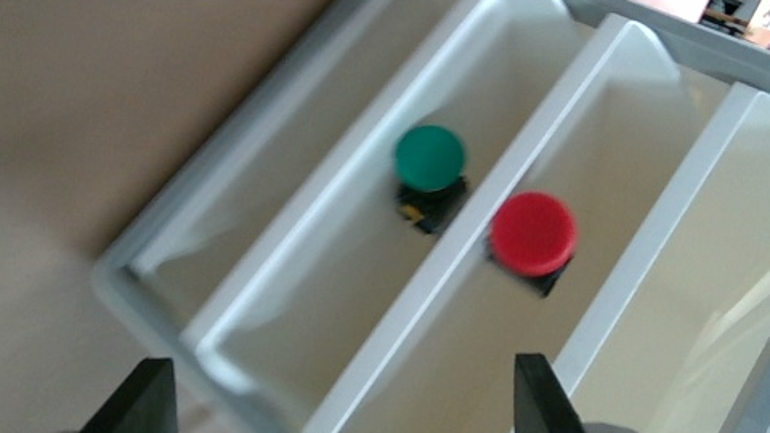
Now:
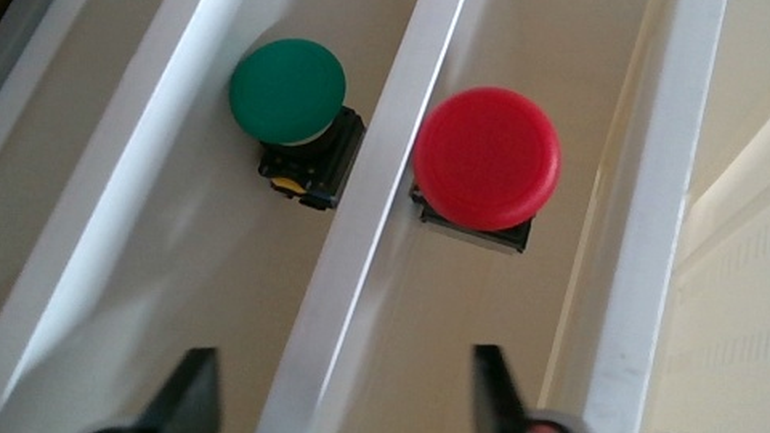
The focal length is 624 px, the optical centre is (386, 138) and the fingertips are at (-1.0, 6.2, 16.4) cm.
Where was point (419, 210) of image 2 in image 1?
[487, 252]
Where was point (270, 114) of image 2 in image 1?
[415, 169]
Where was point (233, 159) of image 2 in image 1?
[384, 188]
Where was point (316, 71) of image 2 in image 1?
[450, 150]
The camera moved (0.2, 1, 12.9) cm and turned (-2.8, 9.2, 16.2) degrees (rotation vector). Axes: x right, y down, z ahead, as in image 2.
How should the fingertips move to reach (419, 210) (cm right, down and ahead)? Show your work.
Match in image 1: (487, 252)
Lens distortion: small
Corrected for the turn = (487, 252) rotated by (2.8, -9.2, -16.2) degrees = (410, 202)
Shift in x = 410 − 419 = -9 px, too small to triangulate
Depth ≈ 18.4 cm
Right of the camera = (x − centre x) × depth / focal length = (419 − 386) × 18.4 / 624 = 1.0 cm
Down from the camera = (y − centre y) × depth / focal length = (210 − 138) × 18.4 / 624 = 2.1 cm
Offset = (right, down, depth) − fingertips = (1.0, 2.1, 18.4) − (-1.0, 6.2, 16.4) = (2.0, -4.1, 2.0) cm
If I closed now, would that point be between the fingertips? no
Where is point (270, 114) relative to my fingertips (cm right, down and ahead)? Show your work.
Match in image 1: (415, 169)
Lens distortion: small
Corrected for the turn = (415, 169) rotated by (2.8, -9.2, -16.2) degrees = (319, 144)
Shift in x = 319 − 270 = 49 px
Pixels from centre = 319 − 386 = -67 px
Depth = (focal length × move right − pixels from centre × move ahead) / shift = (624 × 0.2 − (-67) × 12.9) / 49 = (124.8 − (-864.3)) / 49 = 989.1 / 49 = 20.2 cm
Right of the camera = (x − centre x) × depth / focal length = (270 − 386) × 20.2 / 624 = -3.8 cm
Down from the camera = (y − centre y) × depth / focal length = (114 − 138) × 20.2 / 624 = -0.8 cm
Offset = (right, down, depth) − fingertips = (-3.8, -0.8, 20.2) − (-1.0, 6.2, 16.4) = (-2.8, -7.0, 3.8) cm
If I closed now, would that point be between the fingertips? no
